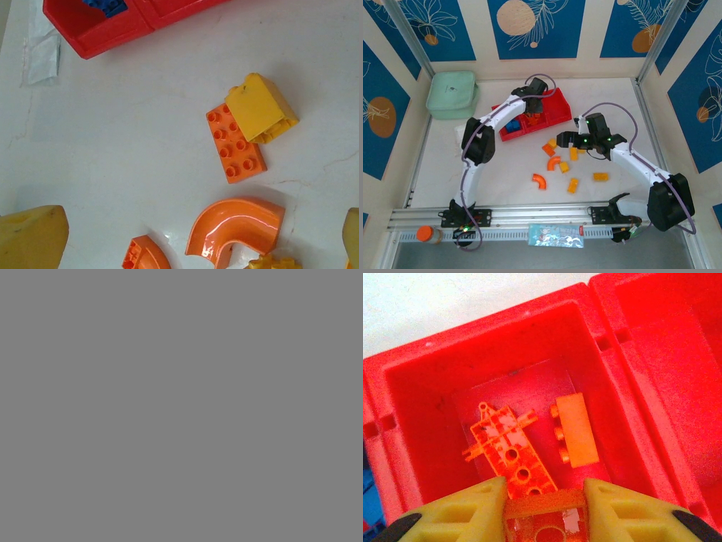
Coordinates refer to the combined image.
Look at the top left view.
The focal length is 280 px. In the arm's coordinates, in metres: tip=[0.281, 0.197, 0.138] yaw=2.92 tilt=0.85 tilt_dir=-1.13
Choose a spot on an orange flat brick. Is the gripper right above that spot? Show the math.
Orange flat brick: at (235, 142)
Where the gripper would land: (307, 193)
Error right in the picture ≈ -0.049 m
Error up in the picture ≈ 0.037 m
Picture right, in the arm's axes = (cos(yaw), sin(yaw)) = (cos(2.92), sin(2.92)) = (-0.976, 0.220)
Picture up, in the arm's axes = (-sin(yaw), cos(yaw)) = (-0.220, -0.976)
Move = error right · picture right + error up · picture up = -0.049 · (-0.976, 0.220) + 0.037 · (-0.220, -0.976) = (0.040, -0.047) m
Goal = tip + move = (0.281, 0.197) + (0.040, -0.047) = (0.321, 0.150) m
Distance to move = √(0.040² + (-0.047)²) = 0.062 m
Lined up (within 0.02 m)? 0.062 ≥ 0.02, so no
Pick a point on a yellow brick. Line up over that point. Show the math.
Yellow brick: at (260, 108)
Where the gripper would land: (307, 193)
Error right in the picture ≈ -0.019 m
Error up in the picture ≈ 0.057 m
Picture right, in the arm's axes = (cos(yaw), sin(yaw)) = (cos(2.92), sin(2.92)) = (-0.976, 0.220)
Picture up, in the arm's axes = (-sin(yaw), cos(yaw)) = (-0.220, -0.976)
Move = error right · picture right + error up · picture up = -0.019 · (-0.976, 0.220) + 0.057 · (-0.220, -0.976) = (0.006, -0.060) m
Goal = tip + move = (0.281, 0.197) + (0.006, -0.060) = (0.287, 0.137) m
Distance to move = √(0.006² + (-0.060)²) = 0.060 m
Lined up before the move (within 0.02 m)? 0.060 ≥ 0.02, so no
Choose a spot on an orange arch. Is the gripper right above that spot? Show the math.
Orange arch: at (235, 229)
Where the gripper would land: (307, 193)
Error right in the picture ≈ -0.051 m
Error up in the picture ≈ -0.028 m
Picture right, in the arm's axes = (cos(yaw), sin(yaw)) = (cos(2.92), sin(2.92)) = (-0.976, 0.220)
Picture up, in the arm's axes = (-sin(yaw), cos(yaw)) = (-0.220, -0.976)
Move = error right · picture right + error up · picture up = -0.051 · (-0.976, 0.220) + (-0.028) · (-0.220, -0.976) = (0.056, 0.016) m
Goal = tip + move = (0.281, 0.197) + (0.056, 0.016) = (0.337, 0.213) m
Distance to move = √(0.056² + 0.016²) = 0.058 m
Lined up (within 0.02 m)? 0.058 ≥ 0.02, so no
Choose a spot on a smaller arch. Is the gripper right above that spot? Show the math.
Smaller arch: at (147, 265)
Where the gripper would land: (307, 193)
Error right in the picture ≈ -0.144 m
Error up in the picture ≈ -0.072 m
Picture right, in the arm's axes = (cos(yaw), sin(yaw)) = (cos(2.92), sin(2.92)) = (-0.976, 0.220)
Picture up, in the arm's axes = (-sin(yaw), cos(yaw)) = (-0.220, -0.976)
Move = error right · picture right + error up · picture up = -0.144 · (-0.976, 0.220) + (-0.072) · (-0.220, -0.976) = (0.156, 0.039) m
Goal = tip + move = (0.281, 0.197) + (0.156, 0.039) = (0.437, 0.236) m
Distance to move = √(0.156² + 0.039²) = 0.161 m
Lined up (within 0.02 m)? 0.161 ≥ 0.02, so no
